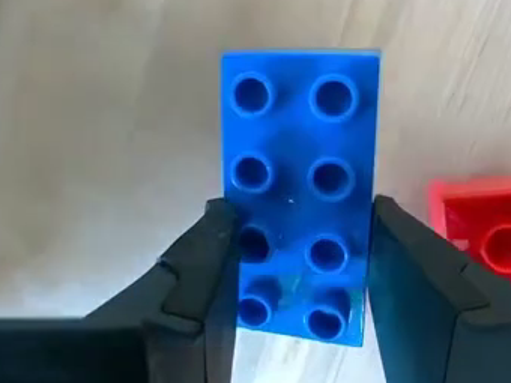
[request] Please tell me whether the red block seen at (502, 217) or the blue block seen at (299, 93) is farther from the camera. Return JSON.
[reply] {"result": "red block"}
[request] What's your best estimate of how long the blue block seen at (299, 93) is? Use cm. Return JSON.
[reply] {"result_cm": 6.0}
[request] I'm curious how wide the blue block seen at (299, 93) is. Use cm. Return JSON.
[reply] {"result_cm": 3.0}
